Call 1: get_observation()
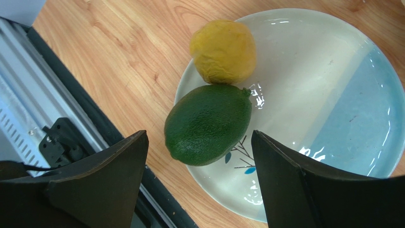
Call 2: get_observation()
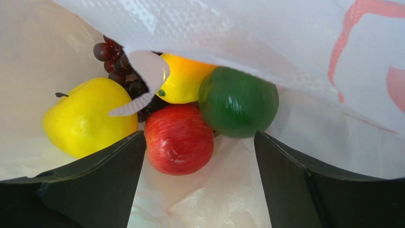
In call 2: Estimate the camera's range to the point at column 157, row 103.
21.4 cm.
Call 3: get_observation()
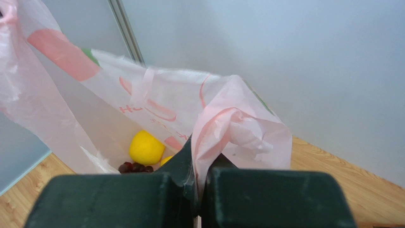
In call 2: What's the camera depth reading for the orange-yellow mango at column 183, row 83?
Its depth is about 18.5 cm.
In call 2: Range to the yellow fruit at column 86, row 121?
Depth: 16.6 cm.
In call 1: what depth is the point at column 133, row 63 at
It's roughly 25.9 cm from the lens.
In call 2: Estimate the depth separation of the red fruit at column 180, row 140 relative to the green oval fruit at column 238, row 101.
It's 2.7 cm farther away.
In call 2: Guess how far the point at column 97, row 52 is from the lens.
Close to 22.4 cm.
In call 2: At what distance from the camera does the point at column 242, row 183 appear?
19.6 cm from the camera.
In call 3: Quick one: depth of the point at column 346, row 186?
Close to 51.7 cm.
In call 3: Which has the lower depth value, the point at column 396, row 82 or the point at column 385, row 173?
The point at column 396, row 82, it seems.
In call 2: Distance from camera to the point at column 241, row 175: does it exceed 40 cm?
Nope
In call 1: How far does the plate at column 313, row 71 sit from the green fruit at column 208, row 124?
Estimated: 11.6 cm.
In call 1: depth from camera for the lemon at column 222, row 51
Depth: 16.1 cm.
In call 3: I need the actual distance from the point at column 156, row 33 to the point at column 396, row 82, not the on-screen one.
Close to 60.8 cm.
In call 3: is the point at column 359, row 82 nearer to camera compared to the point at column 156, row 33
Yep
